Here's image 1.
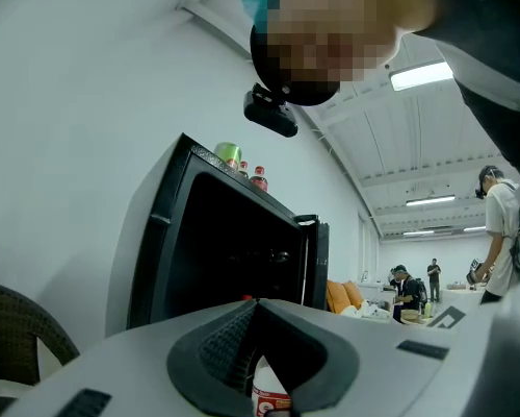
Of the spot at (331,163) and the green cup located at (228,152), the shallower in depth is the green cup located at (228,152).
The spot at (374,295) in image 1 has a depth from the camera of 2.1 m.
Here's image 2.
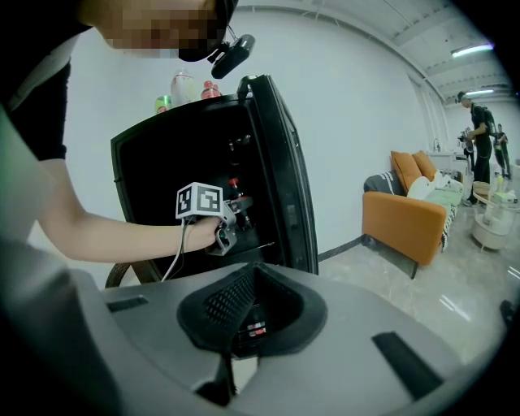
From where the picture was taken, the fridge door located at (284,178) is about 0.2 m away.
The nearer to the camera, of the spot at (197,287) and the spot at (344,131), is the spot at (197,287).
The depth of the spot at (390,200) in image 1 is 3.3 m.
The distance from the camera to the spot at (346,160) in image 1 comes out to 2.3 m.
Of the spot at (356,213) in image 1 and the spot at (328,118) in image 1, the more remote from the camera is the spot at (356,213) in image 1.
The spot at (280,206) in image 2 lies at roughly 0.2 m from the camera.
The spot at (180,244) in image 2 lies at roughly 0.2 m from the camera.
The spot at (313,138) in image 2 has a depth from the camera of 0.8 m.
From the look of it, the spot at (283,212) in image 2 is 0.2 m from the camera.
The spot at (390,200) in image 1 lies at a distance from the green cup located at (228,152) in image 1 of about 4.5 m.
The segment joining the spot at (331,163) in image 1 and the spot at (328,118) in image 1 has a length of 0.8 m.
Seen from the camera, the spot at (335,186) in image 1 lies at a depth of 2.3 m.
